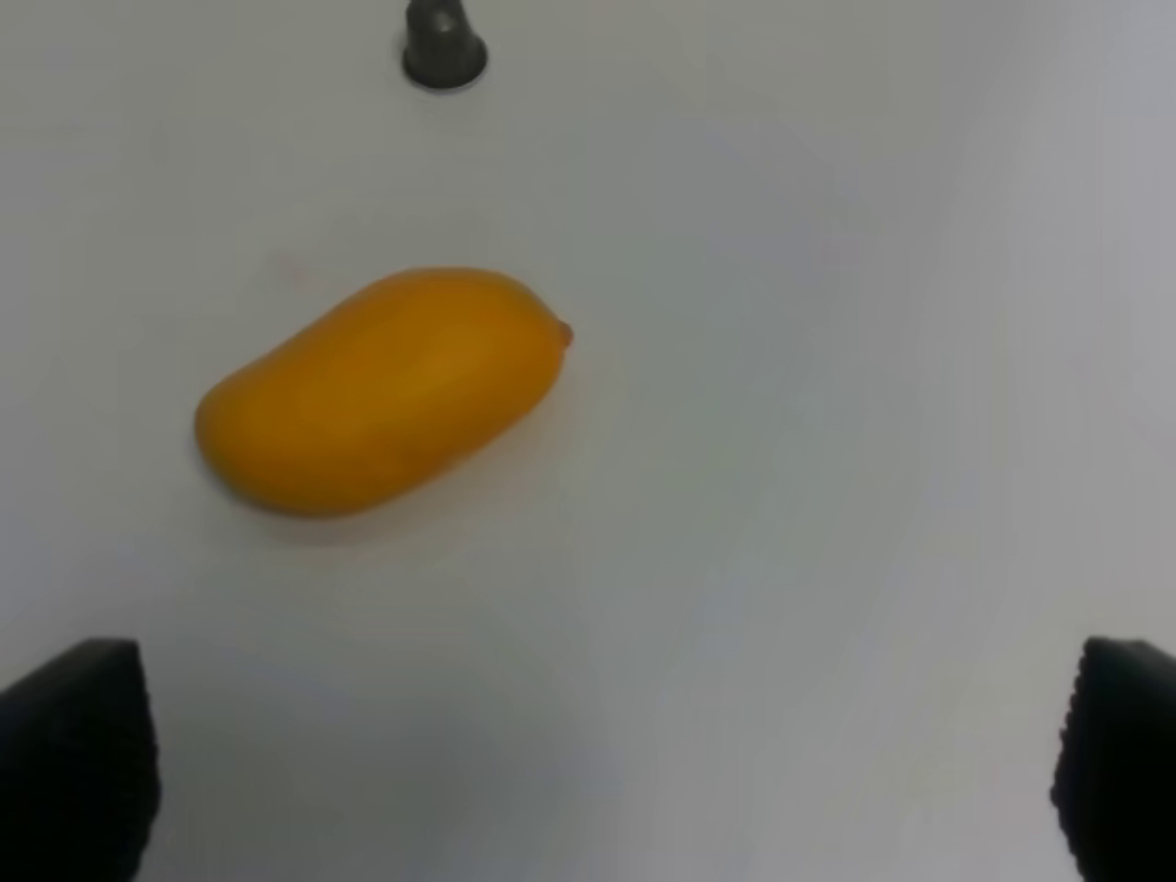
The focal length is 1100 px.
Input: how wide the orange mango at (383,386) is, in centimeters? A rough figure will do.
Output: 6 cm
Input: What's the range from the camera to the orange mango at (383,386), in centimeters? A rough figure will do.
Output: 34 cm
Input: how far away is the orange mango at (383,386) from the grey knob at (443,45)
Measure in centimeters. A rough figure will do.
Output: 18 cm
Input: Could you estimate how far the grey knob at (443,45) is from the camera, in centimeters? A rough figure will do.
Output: 44 cm
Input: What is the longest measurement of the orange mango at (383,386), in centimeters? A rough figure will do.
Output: 11 cm
